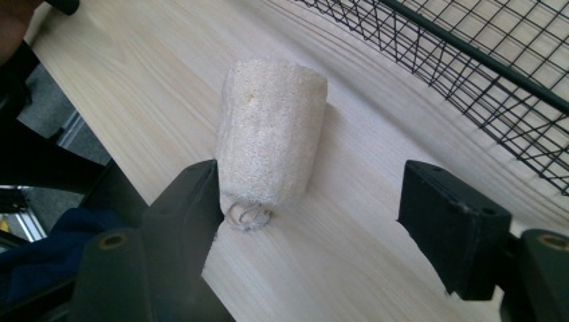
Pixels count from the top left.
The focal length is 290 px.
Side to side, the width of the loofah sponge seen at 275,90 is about 6 centimeters.
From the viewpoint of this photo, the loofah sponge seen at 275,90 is 16 centimeters away.
